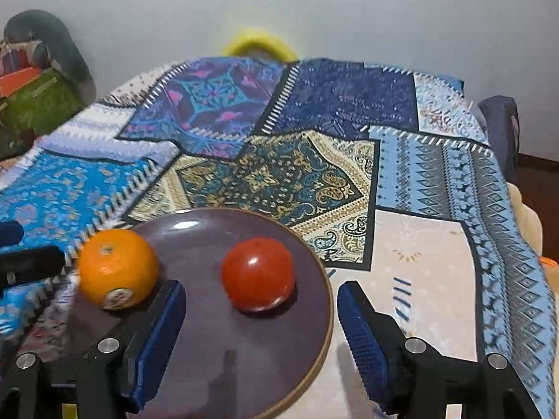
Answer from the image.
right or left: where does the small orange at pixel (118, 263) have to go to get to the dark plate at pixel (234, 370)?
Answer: right
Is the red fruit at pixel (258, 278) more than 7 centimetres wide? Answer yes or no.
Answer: no
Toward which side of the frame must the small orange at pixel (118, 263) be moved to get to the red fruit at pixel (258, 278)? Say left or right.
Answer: right
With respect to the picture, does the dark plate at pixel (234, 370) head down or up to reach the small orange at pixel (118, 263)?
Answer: up
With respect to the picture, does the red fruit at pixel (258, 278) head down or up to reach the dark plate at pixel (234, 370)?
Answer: down
